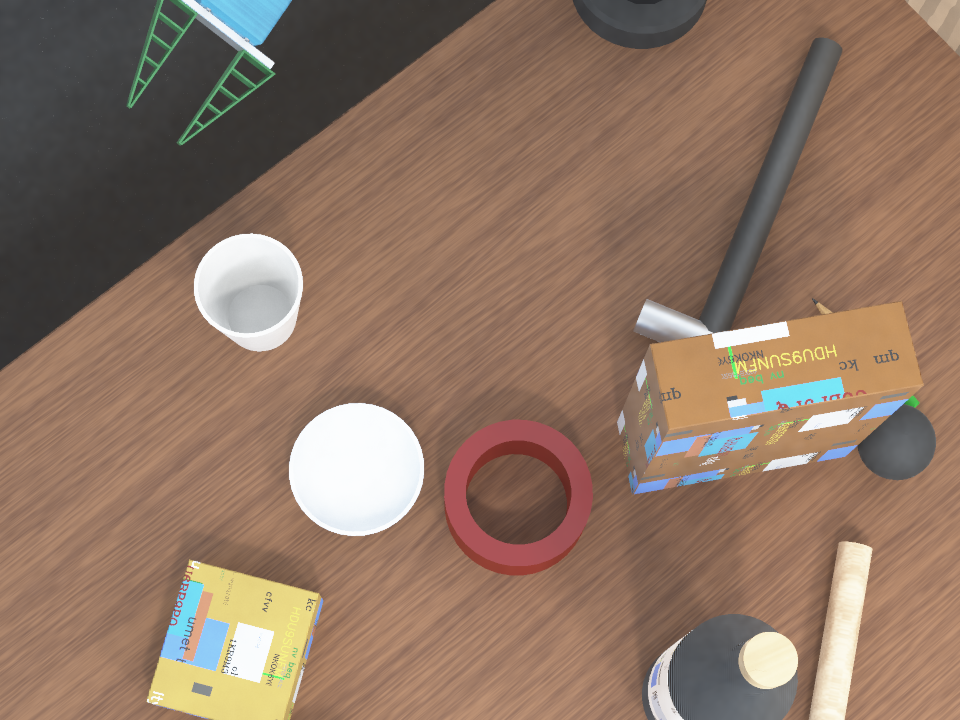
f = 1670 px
Judging by eye, the ball at pixel x=899, y=445 is 1.2 metres from the camera.
Judging by eye, the bowl at pixel x=356, y=469 is 1.2 metres from the camera.
Judging by eye, the surface at x=838, y=562 is 1.2 metres from the camera.
